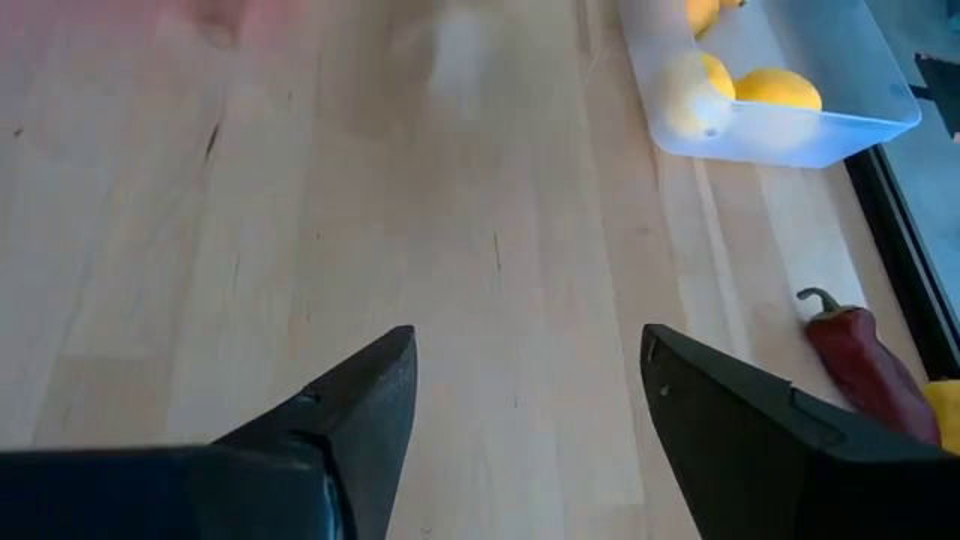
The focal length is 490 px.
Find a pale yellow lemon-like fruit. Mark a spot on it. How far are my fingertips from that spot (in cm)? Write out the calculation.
Where the fingertips would meet: pixel (525, 351), depth ≈ 10.9 cm
Pale yellow lemon-like fruit: pixel (695, 96), depth ≈ 31.5 cm
Ahead = object depth − fingertip depth = 31.5 − 10.9 = 20.6 cm
Right of the fingertips ≈ 13.0 cm
Down from the fingertips ≈ -13.0 cm
Total distance = √(ahead² + right² + down²) = √(20.6² + 13.0² + (-13.0)²) = 27.6 cm
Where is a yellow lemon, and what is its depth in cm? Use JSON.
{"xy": [771, 84], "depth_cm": 35.0}
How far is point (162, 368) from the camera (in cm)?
22.2
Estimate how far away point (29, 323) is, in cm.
21.5
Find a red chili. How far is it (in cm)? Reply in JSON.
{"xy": [872, 377], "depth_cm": 29.5}
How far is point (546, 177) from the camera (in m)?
0.321
